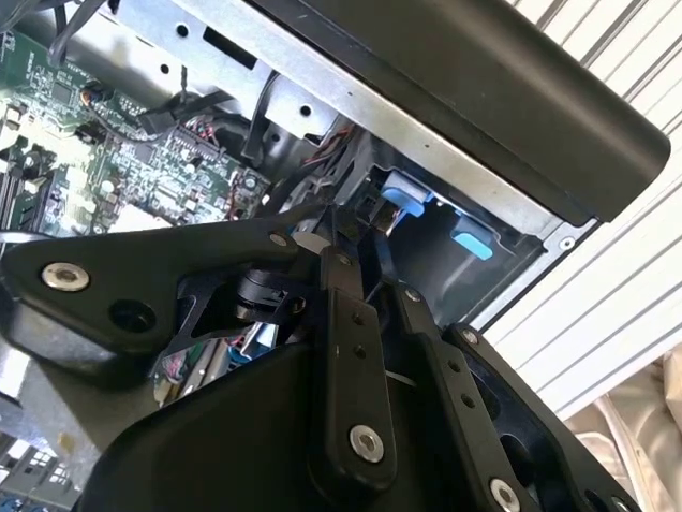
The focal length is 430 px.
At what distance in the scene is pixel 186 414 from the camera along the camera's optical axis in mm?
62

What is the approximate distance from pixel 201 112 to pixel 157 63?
0.141 ft

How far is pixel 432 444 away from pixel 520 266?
0.101 meters

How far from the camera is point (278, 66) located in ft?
0.393

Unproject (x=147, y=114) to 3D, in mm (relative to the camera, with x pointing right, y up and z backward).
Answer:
(-114, 83, -247)

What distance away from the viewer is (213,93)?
10.17 inches

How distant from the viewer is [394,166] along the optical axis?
0.489 feet

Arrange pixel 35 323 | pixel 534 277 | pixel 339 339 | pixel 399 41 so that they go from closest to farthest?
pixel 35 323, pixel 339 339, pixel 399 41, pixel 534 277

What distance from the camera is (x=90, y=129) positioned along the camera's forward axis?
0.280 metres

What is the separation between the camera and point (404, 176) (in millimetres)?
151

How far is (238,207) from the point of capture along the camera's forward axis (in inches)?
12.09

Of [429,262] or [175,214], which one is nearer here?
[429,262]

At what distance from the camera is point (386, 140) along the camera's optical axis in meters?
0.129

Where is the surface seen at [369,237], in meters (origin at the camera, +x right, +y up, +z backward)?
(0.010, 0.007, -0.152)

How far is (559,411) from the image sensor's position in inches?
17.27

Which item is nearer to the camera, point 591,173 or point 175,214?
point 591,173

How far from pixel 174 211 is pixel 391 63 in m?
0.237

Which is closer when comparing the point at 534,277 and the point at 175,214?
the point at 534,277

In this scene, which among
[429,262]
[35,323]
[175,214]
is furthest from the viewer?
[175,214]

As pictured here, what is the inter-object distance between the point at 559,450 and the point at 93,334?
8.9cm

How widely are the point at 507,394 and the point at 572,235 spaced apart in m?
0.071

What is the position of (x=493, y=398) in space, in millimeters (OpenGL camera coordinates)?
(37, -35, -103)

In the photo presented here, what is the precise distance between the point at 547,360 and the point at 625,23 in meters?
0.281
